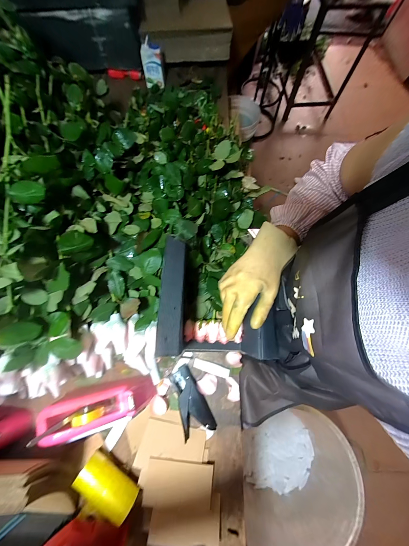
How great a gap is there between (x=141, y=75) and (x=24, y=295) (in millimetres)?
889

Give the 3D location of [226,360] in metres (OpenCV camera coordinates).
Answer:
(0.056, 0.220, 0.521)

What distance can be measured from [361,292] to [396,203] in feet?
0.314

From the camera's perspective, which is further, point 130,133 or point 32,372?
point 130,133

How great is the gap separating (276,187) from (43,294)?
172.1cm

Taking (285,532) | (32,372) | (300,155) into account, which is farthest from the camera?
(300,155)

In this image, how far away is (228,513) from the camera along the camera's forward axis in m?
0.436

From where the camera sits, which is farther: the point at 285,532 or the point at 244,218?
the point at 285,532

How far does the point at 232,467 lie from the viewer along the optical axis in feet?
1.506

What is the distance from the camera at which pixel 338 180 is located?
0.363 meters

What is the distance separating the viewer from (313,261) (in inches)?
11.31

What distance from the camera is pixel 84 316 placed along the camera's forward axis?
43.6cm

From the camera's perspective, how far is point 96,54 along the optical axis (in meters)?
0.742

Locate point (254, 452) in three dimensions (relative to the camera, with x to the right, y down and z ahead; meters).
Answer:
(0.256, 0.918, 1.054)

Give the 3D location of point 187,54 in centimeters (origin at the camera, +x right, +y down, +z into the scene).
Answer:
(-6.6, -84.5, 80.1)

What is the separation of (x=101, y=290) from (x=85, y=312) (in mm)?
55

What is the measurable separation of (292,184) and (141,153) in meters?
1.505

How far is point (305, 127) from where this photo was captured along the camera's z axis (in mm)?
1967

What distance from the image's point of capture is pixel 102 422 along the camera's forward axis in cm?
41.9

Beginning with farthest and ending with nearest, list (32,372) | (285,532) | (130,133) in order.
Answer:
(285,532), (130,133), (32,372)

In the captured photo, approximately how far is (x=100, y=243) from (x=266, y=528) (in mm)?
1286

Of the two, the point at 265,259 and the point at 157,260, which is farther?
the point at 157,260

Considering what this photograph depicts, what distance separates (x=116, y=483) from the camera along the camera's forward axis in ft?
1.361
